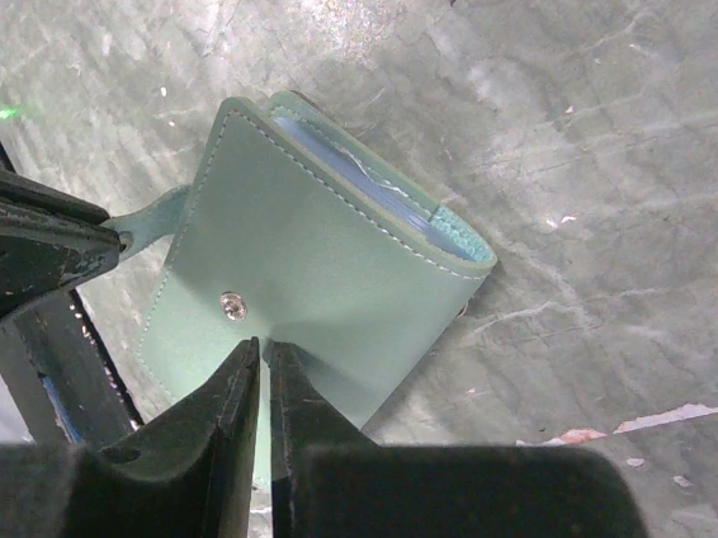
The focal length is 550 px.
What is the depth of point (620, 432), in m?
0.126
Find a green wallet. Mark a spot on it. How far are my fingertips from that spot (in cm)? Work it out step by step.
Where the fingertips would meet: pixel (263, 353), depth ≈ 14.9 cm
Green wallet: pixel (325, 260), depth ≈ 13.5 cm
Forward = object depth − fingertip depth = 13.5 − 14.9 = -1.4 cm
Right of the fingertips ≈ 1.6 cm
Down from the fingertips ≈ -2.4 cm
Distance = √(forward² + right² + down²) = √((-1.4)² + 1.6² + (-2.4)²) = 3.2 cm
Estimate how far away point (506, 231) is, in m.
0.130
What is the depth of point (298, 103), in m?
0.153
